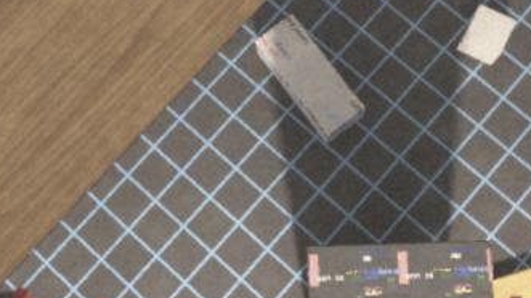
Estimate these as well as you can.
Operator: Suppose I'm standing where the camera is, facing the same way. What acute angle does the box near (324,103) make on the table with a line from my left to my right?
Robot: 54 degrees.
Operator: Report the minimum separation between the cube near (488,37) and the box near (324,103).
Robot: 10.4 centimeters.
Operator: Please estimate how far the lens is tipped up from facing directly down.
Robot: 10 degrees.
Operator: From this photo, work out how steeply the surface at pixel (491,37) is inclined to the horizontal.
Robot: 1 degree.
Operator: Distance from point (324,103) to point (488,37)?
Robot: 14.8 centimeters.
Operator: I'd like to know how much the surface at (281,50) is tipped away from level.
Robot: 0 degrees.
